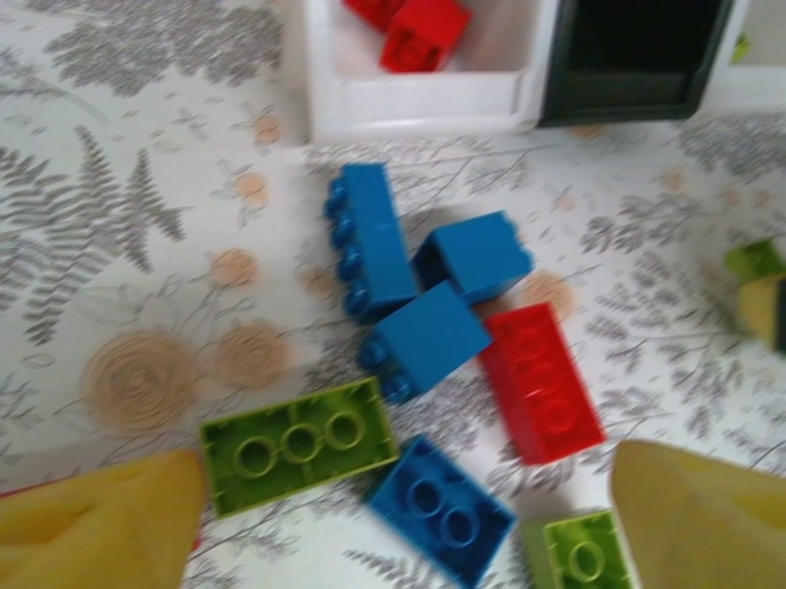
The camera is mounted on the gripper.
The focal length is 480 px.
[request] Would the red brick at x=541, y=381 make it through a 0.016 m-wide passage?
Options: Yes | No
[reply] No
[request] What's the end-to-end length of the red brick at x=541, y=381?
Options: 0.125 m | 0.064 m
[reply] 0.064 m
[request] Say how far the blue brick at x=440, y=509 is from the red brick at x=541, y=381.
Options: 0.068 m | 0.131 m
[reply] 0.068 m
